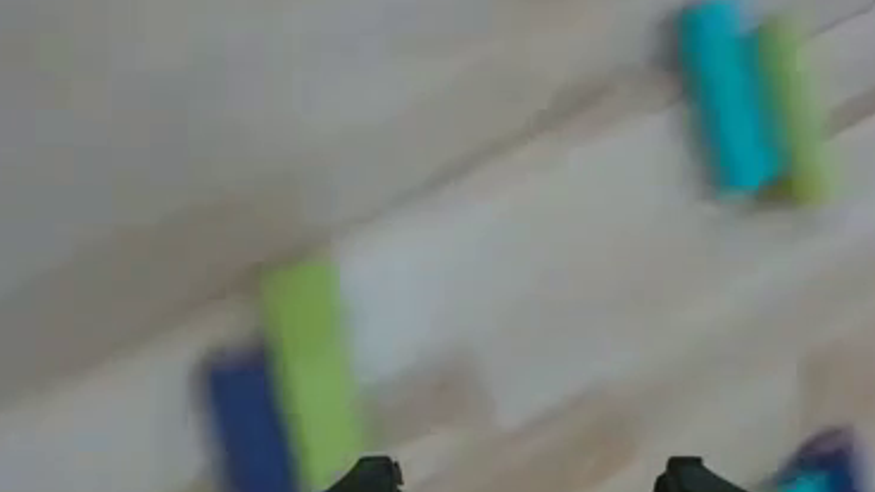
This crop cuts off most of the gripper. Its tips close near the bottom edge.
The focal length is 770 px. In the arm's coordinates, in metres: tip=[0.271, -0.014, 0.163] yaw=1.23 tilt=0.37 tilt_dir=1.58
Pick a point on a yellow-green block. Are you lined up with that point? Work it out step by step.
Yellow-green block: at (298, 291)
Where the gripper would land: (324, 309)
Gap right in the picture ~ -0.009 m
Gap up in the picture ~ 0.006 m
Picture right, in the arm's axes = (cos(yaw), sin(yaw)) = (cos(1.23), sin(1.23)) = (0.334, 0.942)
Picture up, in the arm's axes = (-sin(yaw), cos(yaw)) = (-0.942, 0.334)
Move = gap right * picture right + gap up * picture up = -0.009 * (0.334, 0.942) + 0.006 * (-0.942, 0.334) = (-0.009, -0.006) m
Target = tip + move = (0.271, -0.014) + (-0.009, -0.006) = (0.262, -0.020) m
Length of the move = sqrt((-0.009)**2 + (-0.006)**2) = 0.011 m
Lined up (within 0.02 m)? 0.011 < 0.02, so yes
